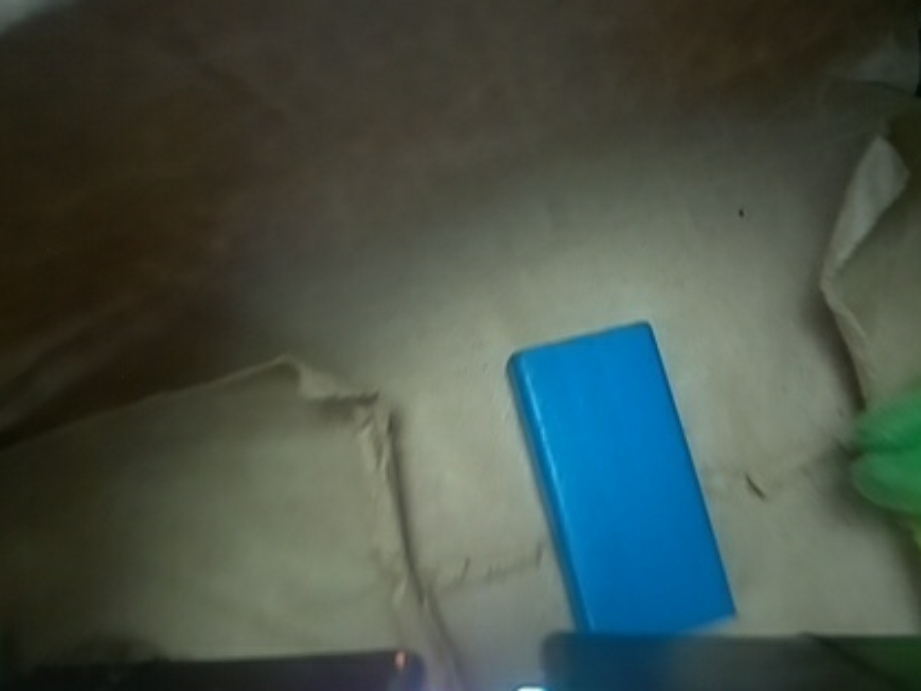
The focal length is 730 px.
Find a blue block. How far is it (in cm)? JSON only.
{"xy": [645, 572], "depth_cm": 14.3}
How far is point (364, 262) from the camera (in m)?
0.158
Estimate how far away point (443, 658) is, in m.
0.151
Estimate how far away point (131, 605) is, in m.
0.152
